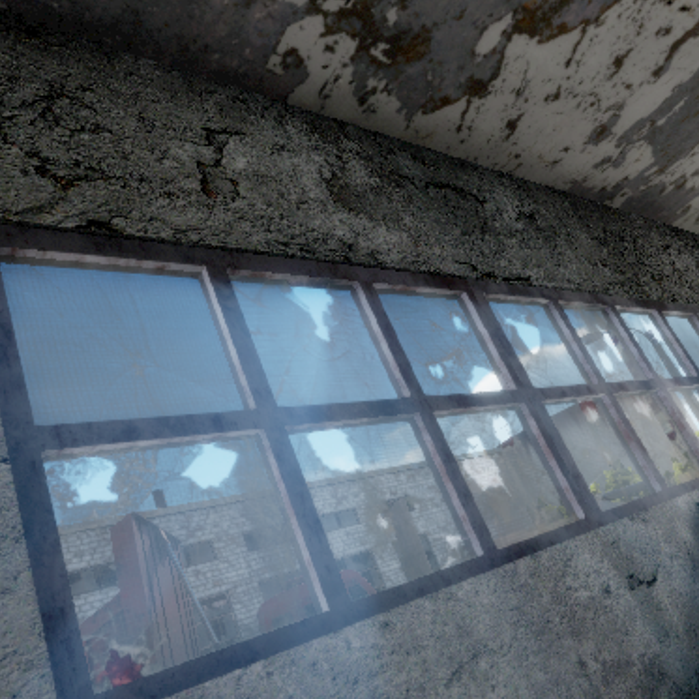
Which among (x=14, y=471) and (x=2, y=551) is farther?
(x=14, y=471)

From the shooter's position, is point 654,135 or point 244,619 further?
point 244,619

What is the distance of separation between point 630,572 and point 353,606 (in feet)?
8.59

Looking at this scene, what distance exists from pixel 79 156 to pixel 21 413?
182 cm

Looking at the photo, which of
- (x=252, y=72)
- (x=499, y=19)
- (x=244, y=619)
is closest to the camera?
(x=252, y=72)

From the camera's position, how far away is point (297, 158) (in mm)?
5185

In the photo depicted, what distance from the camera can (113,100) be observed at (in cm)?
430

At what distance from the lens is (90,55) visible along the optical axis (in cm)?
445

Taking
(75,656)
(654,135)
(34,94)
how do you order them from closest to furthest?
(75,656)
(34,94)
(654,135)

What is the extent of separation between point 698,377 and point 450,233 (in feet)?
13.7

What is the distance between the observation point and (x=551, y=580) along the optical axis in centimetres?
392

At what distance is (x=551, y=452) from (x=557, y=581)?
1211mm

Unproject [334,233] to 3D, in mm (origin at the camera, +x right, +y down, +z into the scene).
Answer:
(-114, -880, 4863)

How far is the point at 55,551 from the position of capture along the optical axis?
2.43 m

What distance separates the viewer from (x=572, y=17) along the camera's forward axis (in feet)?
19.9

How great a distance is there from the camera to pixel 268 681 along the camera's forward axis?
2.53 meters

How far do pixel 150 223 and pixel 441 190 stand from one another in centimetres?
349

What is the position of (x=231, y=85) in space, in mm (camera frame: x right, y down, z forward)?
(-971, -2139, 5258)

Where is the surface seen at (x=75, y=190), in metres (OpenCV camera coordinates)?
(-1.59, -0.90, 3.63)

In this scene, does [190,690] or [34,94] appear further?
[34,94]

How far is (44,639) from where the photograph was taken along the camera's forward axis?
2.18 metres

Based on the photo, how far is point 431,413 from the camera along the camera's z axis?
431cm

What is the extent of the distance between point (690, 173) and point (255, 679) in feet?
32.5
